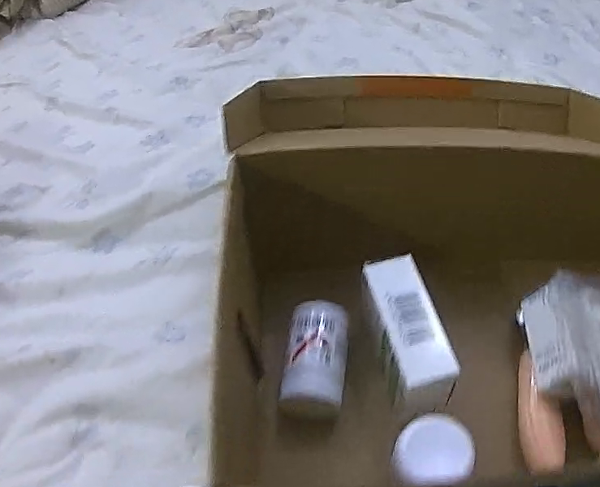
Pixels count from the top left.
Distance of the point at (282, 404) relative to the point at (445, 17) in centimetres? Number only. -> 55.2
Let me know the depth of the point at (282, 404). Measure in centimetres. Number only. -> 26.2
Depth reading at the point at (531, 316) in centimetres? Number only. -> 26.9
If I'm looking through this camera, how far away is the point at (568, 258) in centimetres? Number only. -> 33.1
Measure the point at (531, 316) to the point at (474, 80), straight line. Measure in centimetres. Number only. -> 24.3
